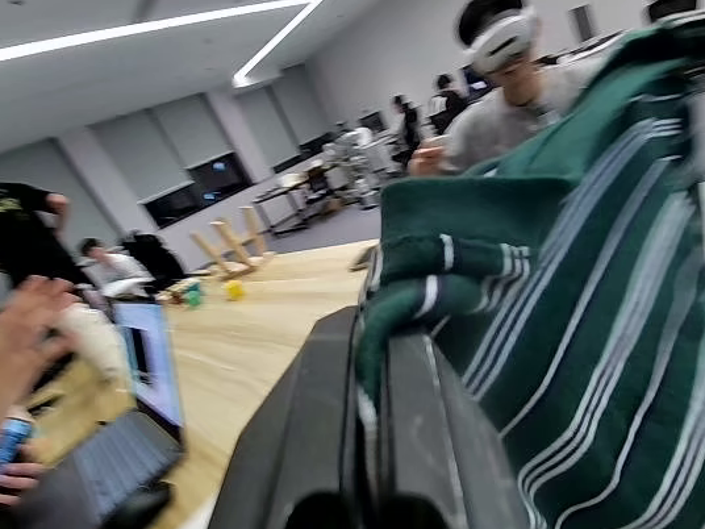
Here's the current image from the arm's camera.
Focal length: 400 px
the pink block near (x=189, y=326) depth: Not in frame
cloth pixel: (x=425, y=262)
the spot at pixel (x=604, y=375) depth value: 120 millimetres
distance from camera to the spot at pixel (x=67, y=473): 649 millimetres
